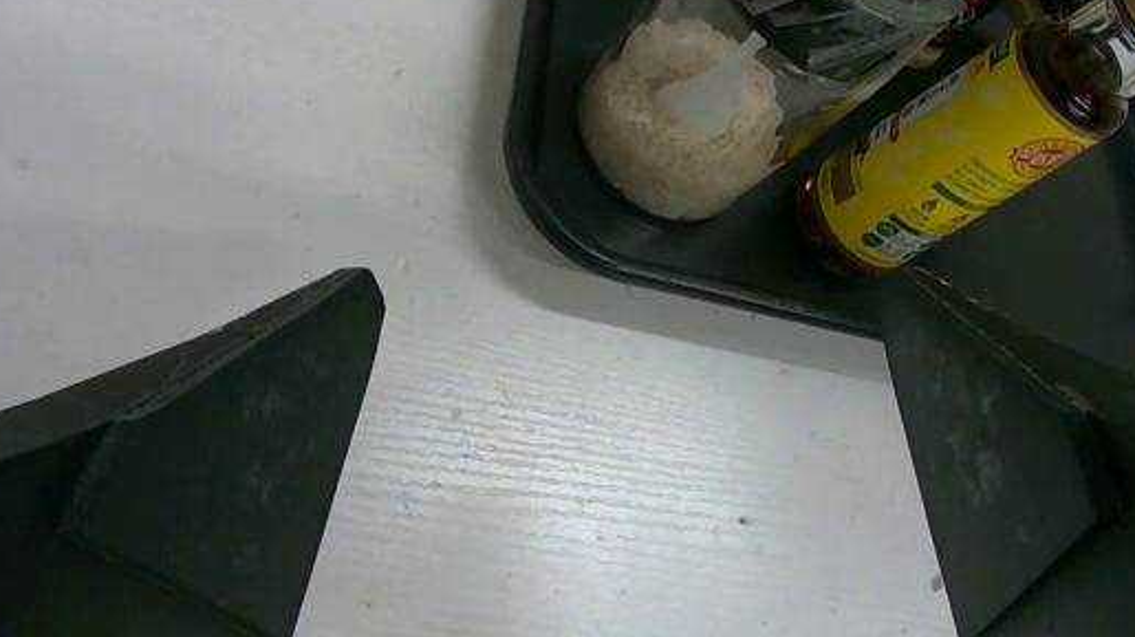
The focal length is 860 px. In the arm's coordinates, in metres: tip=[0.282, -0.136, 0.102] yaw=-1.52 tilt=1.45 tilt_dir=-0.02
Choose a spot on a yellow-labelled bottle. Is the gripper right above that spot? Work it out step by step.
Yellow-labelled bottle: at (1034, 102)
Going straight down, the gripper lands at: (464, 422)
Offset right in the picture ≈ 0.108 m
Offset up in the picture ≈ 0.071 m
Picture right, in the arm's axes = (cos(yaw), sin(yaw)) = (cos(-1.52), sin(-1.52)) = (0.051, -0.999)
Picture up, in the arm's axes = (-sin(yaw), cos(yaw)) = (0.999, 0.051)
Move = offset right × picture right + offset up × picture up = 0.108 × (0.051, -0.999) + 0.071 × (0.999, 0.051) = (0.076, -0.104) m
Goal = tip + move = (0.282, -0.136) + (0.076, -0.104) = (0.358, -0.240) m
Length of the move = √(0.076² + (-0.104)²) = 0.129 m
Lined up (within 0.02 m)? 0.129 ≥ 0.02, so no
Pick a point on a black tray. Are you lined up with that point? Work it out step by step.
Black tray: at (1114, 258)
Going straight down, the gripper lands at: (464, 422)
Offset right in the picture ≈ 0.281 m
Offset up in the picture ≈ 0.109 m
Picture right, in the arm's axes = (cos(yaw), sin(yaw)) = (cos(-1.52), sin(-1.52)) = (0.051, -0.999)
Picture up, in the arm's axes = (-sin(yaw), cos(yaw)) = (0.999, 0.051)
Move = offset right × picture right + offset up × picture up = 0.281 × (0.051, -0.999) + 0.109 × (0.999, 0.051) = (0.123, -0.275) m
Goal = tip + move = (0.282, -0.136) + (0.123, -0.275) = (0.405, -0.411) m
Length of the move = √(0.123² + (-0.275)²) = 0.301 m
Lined up (within 0.02 m)? 0.301 ≥ 0.02, so no
